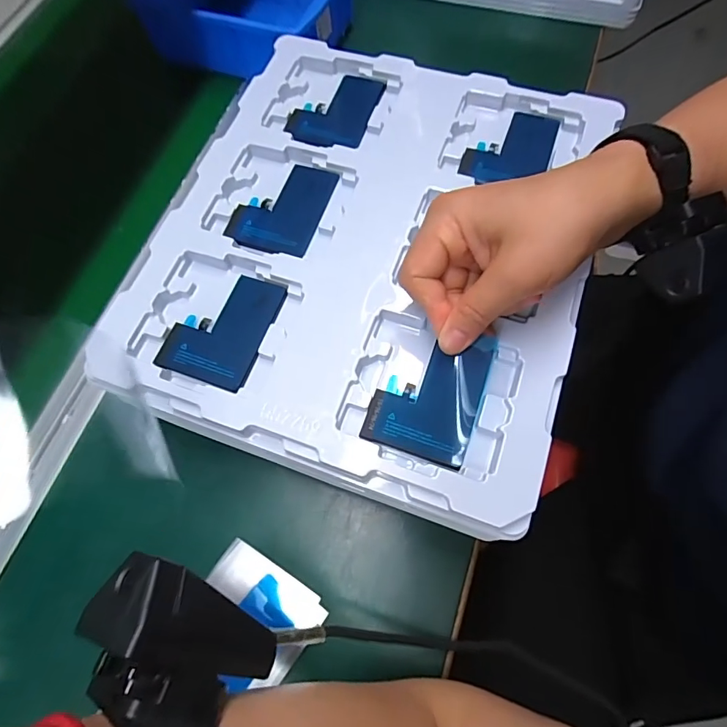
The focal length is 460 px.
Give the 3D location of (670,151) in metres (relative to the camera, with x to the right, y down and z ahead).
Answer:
(0.161, -0.111, 0.241)

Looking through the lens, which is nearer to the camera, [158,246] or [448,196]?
[448,196]

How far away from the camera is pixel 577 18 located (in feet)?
1.587

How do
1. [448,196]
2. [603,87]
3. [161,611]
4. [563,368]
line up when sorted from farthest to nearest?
[603,87] > [563,368] > [448,196] > [161,611]

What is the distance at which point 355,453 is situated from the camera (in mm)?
255

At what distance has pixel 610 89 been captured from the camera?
60.05 inches

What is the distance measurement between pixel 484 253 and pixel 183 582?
0.200 m

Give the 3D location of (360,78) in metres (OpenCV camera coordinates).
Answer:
(-0.003, -0.232, 0.374)

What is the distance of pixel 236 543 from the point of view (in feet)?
1.018

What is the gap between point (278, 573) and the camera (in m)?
0.304

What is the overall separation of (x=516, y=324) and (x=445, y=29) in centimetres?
45.0

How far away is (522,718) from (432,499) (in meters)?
0.109

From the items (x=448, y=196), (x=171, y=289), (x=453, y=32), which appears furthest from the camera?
(x=453, y=32)

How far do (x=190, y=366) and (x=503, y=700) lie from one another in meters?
0.254

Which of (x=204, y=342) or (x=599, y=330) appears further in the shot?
(x=599, y=330)

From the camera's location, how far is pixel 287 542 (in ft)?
1.026

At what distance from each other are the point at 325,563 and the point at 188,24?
499 mm

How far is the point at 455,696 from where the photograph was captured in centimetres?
23.5

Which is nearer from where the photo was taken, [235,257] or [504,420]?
[504,420]

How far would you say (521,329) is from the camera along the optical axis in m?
0.277

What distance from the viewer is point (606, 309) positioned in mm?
455

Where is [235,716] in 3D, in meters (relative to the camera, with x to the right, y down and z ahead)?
(-0.046, 0.128, 0.166)

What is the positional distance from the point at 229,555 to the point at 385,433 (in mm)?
142
